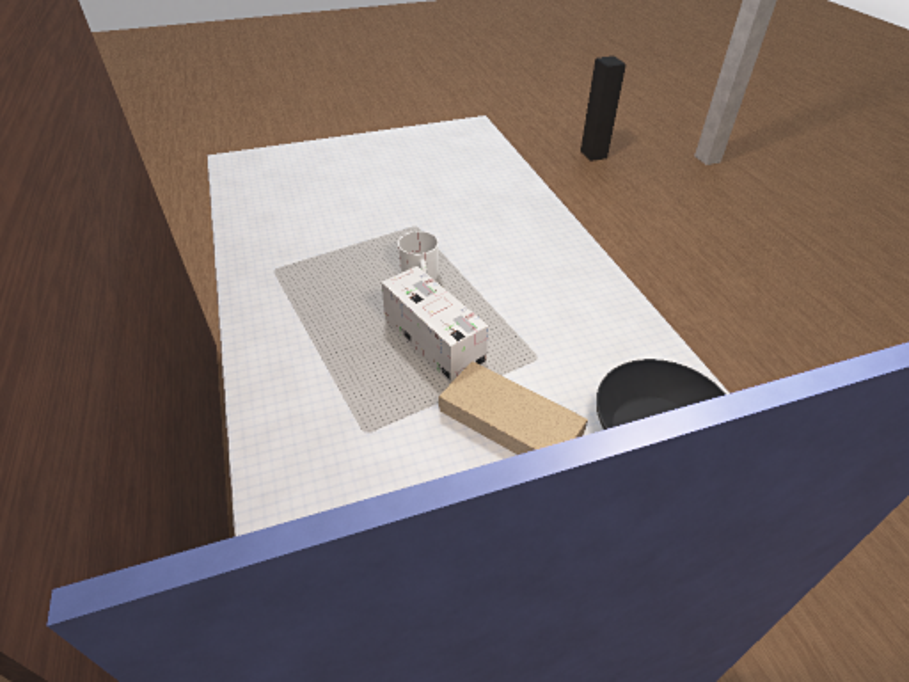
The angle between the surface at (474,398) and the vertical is 90°.
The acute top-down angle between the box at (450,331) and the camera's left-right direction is 52°.
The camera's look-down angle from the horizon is 44°.
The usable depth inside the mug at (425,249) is 7.1 centimeters.
